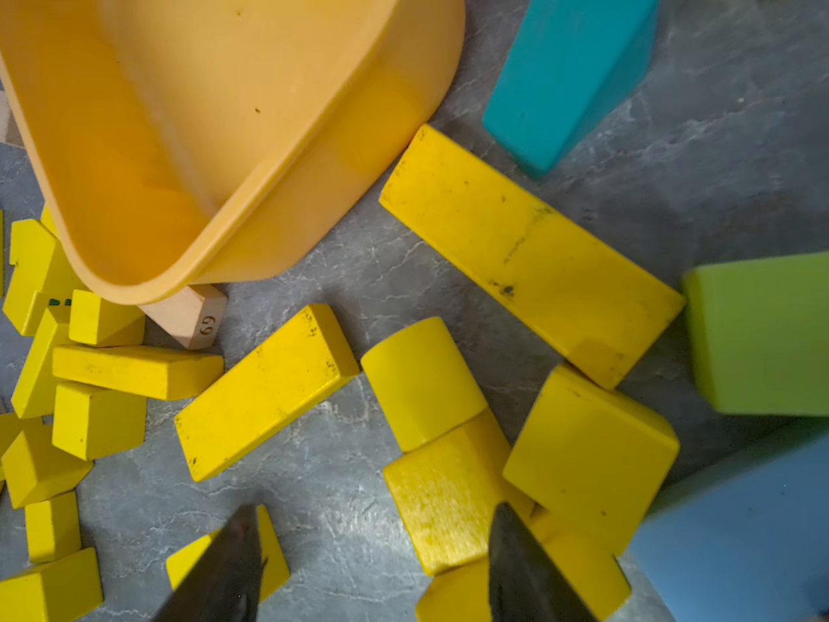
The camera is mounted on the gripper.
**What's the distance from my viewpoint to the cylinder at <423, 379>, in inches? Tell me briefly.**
Looking through the camera, the cylinder at <423, 379> is about 5.2 in away.

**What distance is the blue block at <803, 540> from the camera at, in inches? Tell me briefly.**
Along the camera's viewing axis, the blue block at <803, 540> is 3.9 in out.

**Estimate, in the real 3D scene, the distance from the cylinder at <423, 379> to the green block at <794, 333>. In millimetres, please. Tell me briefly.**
Between the cylinder at <423, 379> and the green block at <794, 333>, the distance is 83 mm.

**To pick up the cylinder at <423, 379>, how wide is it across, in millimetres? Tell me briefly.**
The cylinder at <423, 379> is roughly 29 mm across.

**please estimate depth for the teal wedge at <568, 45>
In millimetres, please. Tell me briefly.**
The teal wedge at <568, 45> lies at roughly 116 mm from the camera.

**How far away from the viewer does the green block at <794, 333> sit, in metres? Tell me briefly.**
The z-distance from the camera to the green block at <794, 333> is 0.090 m.

